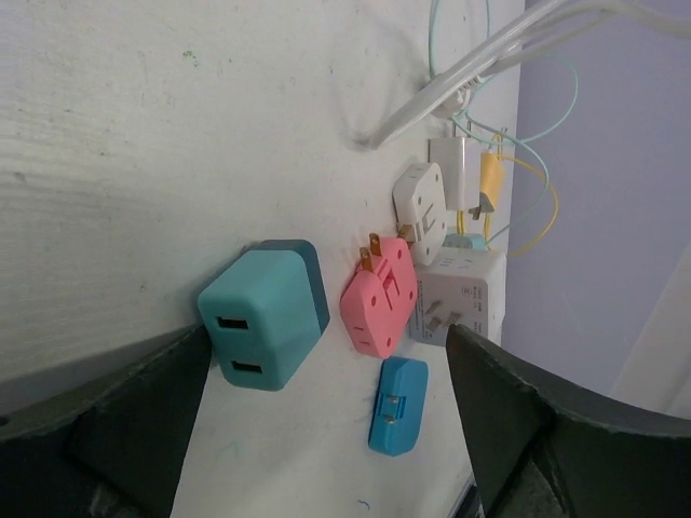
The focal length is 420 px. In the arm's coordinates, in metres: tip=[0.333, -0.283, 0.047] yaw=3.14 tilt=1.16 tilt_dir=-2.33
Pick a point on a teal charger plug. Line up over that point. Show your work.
Teal charger plug: pixel (265, 310)
Going straight down, the gripper lands at: (301, 326)
Offset right in the image ≈ -0.020 m
Offset up in the image ≈ 0.010 m
Image right, in the arm's axes = (cos(yaw), sin(yaw)) = (cos(3.14), sin(3.14)) = (-1.000, 0.002)
Image up, in the arm's axes = (-sin(yaw), cos(yaw)) = (-0.002, -1.000)
Move = offset right · image right + offset up · image up = -0.020 · (-1.000, 0.002) + 0.010 · (-0.002, -1.000) = (0.020, -0.010) m
New position = tip + move = (0.333, -0.283) + (0.020, -0.010) = (0.353, -0.293) m
Length of the move = √(0.020² + (-0.010)²) = 0.022 m
Lined up to begin with (within 0.02 m)? 0.022 ≥ 0.02, so no
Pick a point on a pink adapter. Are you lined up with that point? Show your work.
Pink adapter: pixel (378, 301)
Going straight down, the gripper lands at: (301, 326)
Offset right in the image ≈ 0.087 m
Offset up in the image ≈ -0.007 m (measured parallel to the ground, though from here the point appears above the landing spot)
Image right, in the arm's axes = (cos(yaw), sin(yaw)) = (cos(3.14), sin(3.14)) = (-1.000, 0.002)
Image up, in the arm's axes = (-sin(yaw), cos(yaw)) = (-0.002, -1.000)
Move = offset right · image right + offset up · image up = 0.087 · (-1.000, 0.002) + (-0.007) · (-0.002, -1.000) = (-0.087, 0.007) m
New position = tip + move = (0.333, -0.283) + (-0.087, 0.007) = (0.246, -0.276) m
Length of the move = √((-0.087)² + 0.007²) = 0.087 m
Lined up (within 0.02 m)? 0.087 ≥ 0.02, so no
